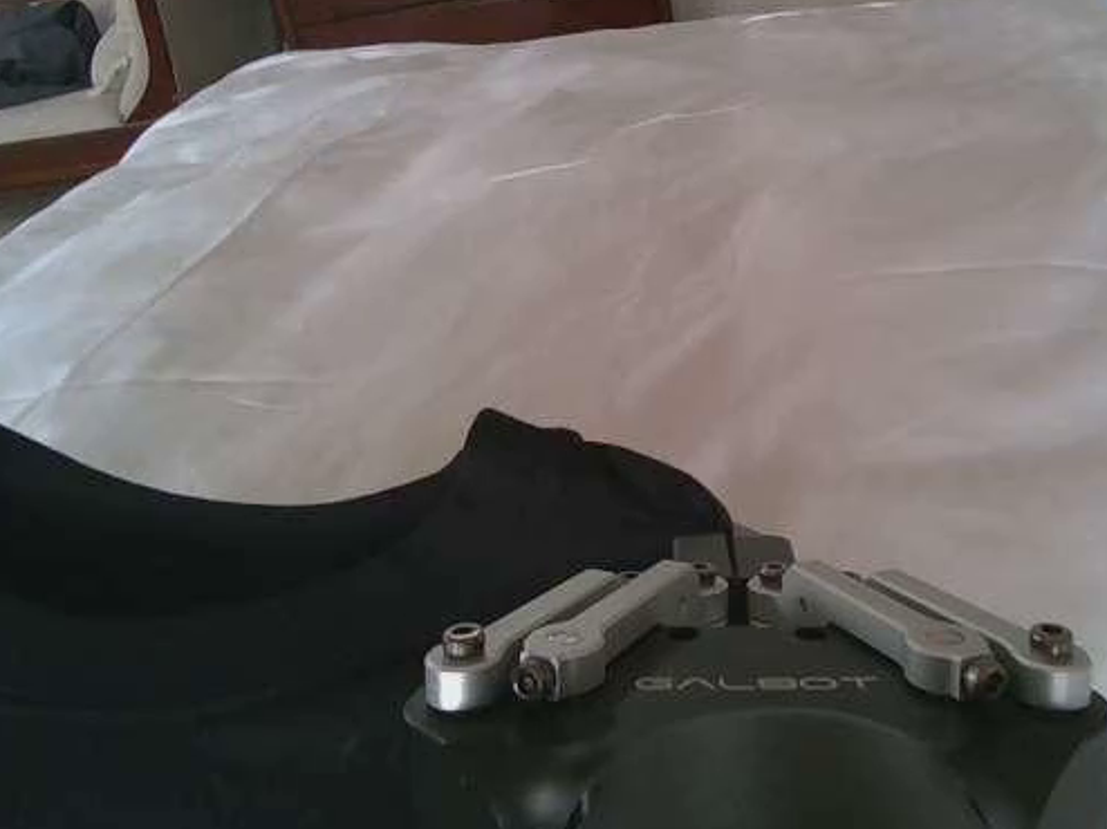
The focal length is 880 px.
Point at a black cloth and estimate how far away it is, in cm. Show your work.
Position in the image: (32, 50)
Edges: (26, 6), (42, 97)
Apparent size = sqrt((42 - 26)^2 + (97 - 6)^2) = 92 px
Actual size ≈ 28.1 cm
Depth = focal length * actual size / apparent size = 880 * 28.1 / 92 = 268.8 cm
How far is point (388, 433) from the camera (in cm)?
41.6
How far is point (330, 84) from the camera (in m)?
1.036
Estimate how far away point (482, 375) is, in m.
0.448
